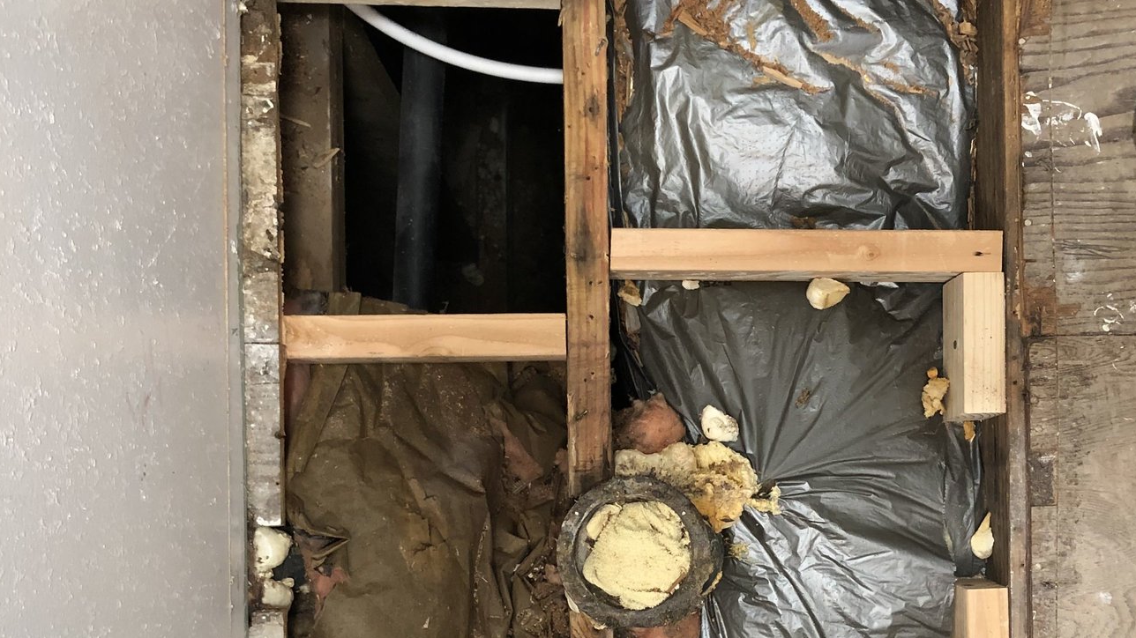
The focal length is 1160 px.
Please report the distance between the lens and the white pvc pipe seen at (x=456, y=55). 102.3 cm.
